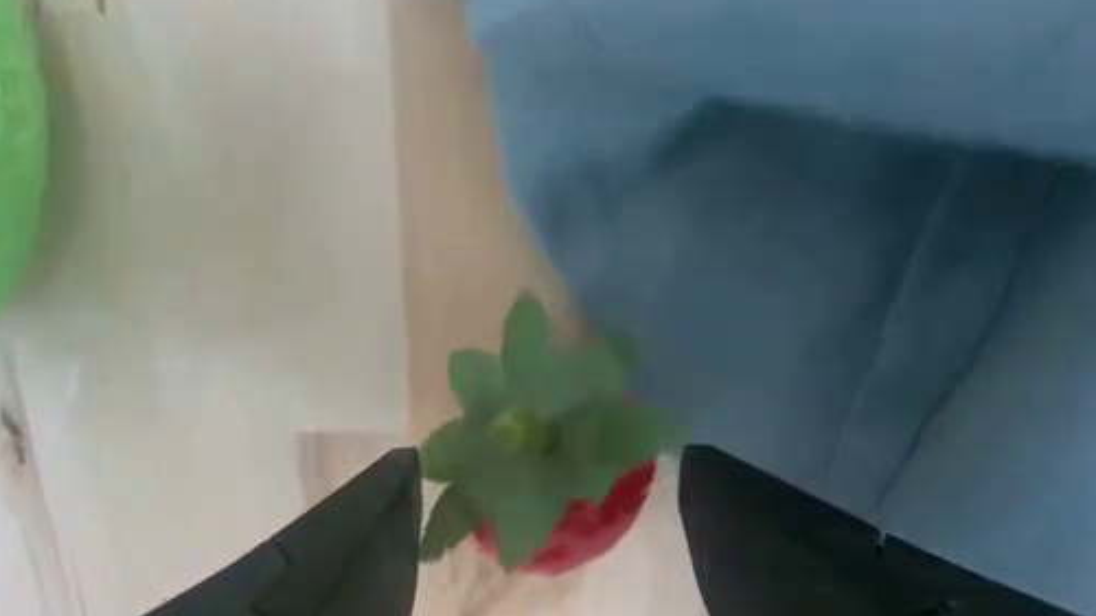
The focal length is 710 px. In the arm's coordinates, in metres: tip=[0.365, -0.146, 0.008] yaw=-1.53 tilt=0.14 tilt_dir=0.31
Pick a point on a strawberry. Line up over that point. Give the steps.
Strawberry: at (544, 485)
Where the gripper would land: (553, 472)
Gap right in the picture ≈ -0.001 m
Gap up in the picture ≈ -0.002 m
Picture right, in the arm's axes = (cos(yaw), sin(yaw)) = (cos(-1.53), sin(-1.53)) = (0.041, -0.999)
Picture up, in the arm's axes = (-sin(yaw), cos(yaw)) = (0.999, 0.041)
Move = gap right * picture right + gap up * picture up = -0.001 * (0.041, -0.999) + (-0.002) * (0.999, 0.041) = (-0.002, 0.001) m
New position = tip + move = (0.365, -0.146) + (-0.002, 0.001) = (0.363, -0.145) m
Distance to move = sqrt((-0.002)^2 + 0.001^2) = 0.002 m
Lined up to begin with (within 0.02 m)? 0.002 < 0.02, so yes
